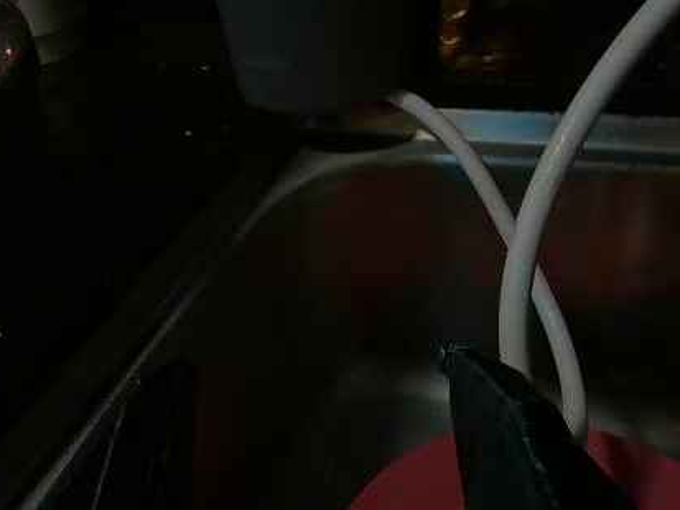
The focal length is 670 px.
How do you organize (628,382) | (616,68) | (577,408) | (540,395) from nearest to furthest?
(540,395)
(616,68)
(577,408)
(628,382)

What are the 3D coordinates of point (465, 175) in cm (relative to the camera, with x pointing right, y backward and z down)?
(6.9, -38.7, -4.5)

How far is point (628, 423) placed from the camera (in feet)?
1.408

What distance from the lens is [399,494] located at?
38.2cm

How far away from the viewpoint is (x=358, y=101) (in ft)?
1.273

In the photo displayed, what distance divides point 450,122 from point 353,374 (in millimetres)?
182

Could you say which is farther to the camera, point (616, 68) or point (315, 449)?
point (315, 449)

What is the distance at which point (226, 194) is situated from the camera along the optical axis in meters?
0.362

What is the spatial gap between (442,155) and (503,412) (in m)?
0.312

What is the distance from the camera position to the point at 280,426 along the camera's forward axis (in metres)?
0.419

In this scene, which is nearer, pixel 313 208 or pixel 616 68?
pixel 616 68

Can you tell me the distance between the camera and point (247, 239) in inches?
14.49

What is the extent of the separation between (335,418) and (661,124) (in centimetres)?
26.1

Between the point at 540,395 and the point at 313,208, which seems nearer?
the point at 540,395

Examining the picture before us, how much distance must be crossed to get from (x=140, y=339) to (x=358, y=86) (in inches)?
7.41

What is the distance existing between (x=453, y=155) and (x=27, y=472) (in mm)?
273

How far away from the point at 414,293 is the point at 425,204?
0.064 metres

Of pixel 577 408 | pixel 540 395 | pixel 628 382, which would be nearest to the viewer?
pixel 540 395

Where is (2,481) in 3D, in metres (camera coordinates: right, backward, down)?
(-0.126, -0.233, 0.084)

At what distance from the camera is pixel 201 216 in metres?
0.343

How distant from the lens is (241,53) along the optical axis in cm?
38.9

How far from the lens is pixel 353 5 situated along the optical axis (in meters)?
0.356

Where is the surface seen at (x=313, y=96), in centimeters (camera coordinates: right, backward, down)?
(-1.6, -38.3, -9.1)
